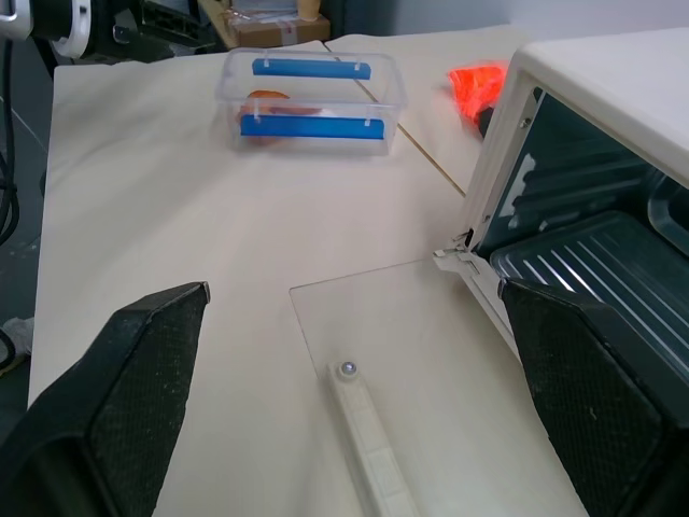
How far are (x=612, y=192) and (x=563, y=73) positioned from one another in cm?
17.3

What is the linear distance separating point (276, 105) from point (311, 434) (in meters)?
0.298

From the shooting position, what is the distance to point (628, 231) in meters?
0.348

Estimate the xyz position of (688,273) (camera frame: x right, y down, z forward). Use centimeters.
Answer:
(26.8, 1.2, 32.2)

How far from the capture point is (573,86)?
0.206 metres

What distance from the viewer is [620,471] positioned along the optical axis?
6.2 cm

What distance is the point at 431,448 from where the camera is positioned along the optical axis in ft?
0.847

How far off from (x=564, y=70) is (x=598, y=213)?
7.34 inches

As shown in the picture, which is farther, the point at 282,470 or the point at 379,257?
the point at 379,257

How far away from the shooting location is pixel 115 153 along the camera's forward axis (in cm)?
45.6

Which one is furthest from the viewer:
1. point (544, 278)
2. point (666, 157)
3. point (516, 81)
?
point (544, 278)

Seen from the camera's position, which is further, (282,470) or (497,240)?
(497,240)

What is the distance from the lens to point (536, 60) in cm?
22.3

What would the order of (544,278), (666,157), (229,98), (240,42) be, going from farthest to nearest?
(240,42) → (229,98) → (544,278) → (666,157)

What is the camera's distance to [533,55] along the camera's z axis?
0.225m

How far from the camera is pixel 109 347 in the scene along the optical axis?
0.216ft

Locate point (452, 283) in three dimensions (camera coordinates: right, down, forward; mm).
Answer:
(94, 22, 351)

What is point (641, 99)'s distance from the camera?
192mm

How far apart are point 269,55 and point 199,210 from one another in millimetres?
212

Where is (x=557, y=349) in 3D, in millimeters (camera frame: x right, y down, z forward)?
(40, 17, 78)

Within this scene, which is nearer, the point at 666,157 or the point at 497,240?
the point at 666,157

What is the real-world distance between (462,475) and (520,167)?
0.196 metres

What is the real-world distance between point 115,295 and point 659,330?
0.399 meters
